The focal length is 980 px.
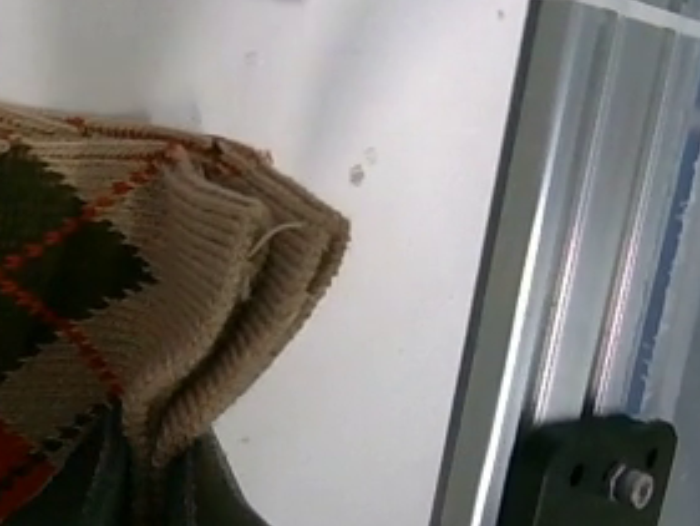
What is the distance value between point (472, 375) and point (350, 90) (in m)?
0.08

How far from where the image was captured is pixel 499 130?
224 mm

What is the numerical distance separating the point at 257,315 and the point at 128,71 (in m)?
0.05

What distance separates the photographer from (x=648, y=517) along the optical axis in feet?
0.98

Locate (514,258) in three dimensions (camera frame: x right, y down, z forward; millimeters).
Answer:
(37, -1, 237)

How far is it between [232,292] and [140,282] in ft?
0.07

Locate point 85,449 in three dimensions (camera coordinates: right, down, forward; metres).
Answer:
(-0.034, 0.024, 0.121)

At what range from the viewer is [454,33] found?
0.21 m

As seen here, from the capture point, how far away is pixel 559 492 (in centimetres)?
25.7

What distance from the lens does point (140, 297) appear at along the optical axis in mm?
147

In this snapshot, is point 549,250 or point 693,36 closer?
point 549,250

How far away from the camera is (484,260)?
231 mm

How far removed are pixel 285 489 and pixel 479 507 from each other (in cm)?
6.8

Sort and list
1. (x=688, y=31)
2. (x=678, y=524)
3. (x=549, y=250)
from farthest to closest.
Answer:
(x=678, y=524)
(x=688, y=31)
(x=549, y=250)

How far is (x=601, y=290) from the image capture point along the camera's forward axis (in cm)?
26.7

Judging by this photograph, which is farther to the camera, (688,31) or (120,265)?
(688,31)

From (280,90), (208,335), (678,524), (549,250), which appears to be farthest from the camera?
(678,524)

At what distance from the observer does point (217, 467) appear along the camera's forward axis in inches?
4.63

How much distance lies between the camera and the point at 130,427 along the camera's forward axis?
130 millimetres

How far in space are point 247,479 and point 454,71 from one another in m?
0.09

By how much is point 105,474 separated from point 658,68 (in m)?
0.20

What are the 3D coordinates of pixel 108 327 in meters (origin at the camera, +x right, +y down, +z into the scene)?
(-0.037, 0.010, 0.147)

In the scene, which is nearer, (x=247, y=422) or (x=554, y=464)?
(x=247, y=422)
